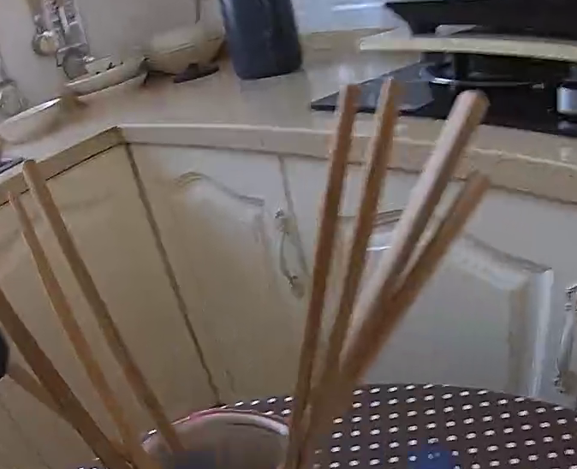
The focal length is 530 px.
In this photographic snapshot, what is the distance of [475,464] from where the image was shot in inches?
10.80

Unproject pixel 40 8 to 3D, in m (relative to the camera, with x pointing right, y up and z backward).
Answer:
(-0.684, 0.652, -1.267)

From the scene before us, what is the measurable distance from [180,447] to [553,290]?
42.3 cm

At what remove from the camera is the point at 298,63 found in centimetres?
101.8

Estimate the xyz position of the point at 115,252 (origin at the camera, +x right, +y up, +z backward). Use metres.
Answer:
(-0.332, -0.026, -0.979)

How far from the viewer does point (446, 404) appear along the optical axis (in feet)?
1.051

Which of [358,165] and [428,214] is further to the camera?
[358,165]

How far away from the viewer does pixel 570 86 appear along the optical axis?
0.481 meters

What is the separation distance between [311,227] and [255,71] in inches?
17.60

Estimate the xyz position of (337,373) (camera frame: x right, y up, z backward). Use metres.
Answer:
(0.014, -0.040, -0.149)

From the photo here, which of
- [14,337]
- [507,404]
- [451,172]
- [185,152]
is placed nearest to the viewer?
[451,172]

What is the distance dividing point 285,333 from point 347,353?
2.468 feet

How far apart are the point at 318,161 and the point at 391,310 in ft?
1.642

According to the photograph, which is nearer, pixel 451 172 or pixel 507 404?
pixel 451 172

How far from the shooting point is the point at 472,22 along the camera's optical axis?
1.882 ft

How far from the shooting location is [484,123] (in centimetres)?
53.0

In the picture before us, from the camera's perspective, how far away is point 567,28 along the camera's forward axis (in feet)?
1.648

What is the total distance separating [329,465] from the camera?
0.298 m

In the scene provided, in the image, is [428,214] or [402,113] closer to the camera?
[428,214]

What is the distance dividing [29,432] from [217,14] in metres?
1.221

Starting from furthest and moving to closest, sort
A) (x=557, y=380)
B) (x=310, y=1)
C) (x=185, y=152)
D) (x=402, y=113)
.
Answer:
(x=310, y=1), (x=185, y=152), (x=402, y=113), (x=557, y=380)

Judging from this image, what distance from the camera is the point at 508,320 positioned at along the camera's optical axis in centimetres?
53.9

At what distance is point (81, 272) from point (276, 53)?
0.868 m
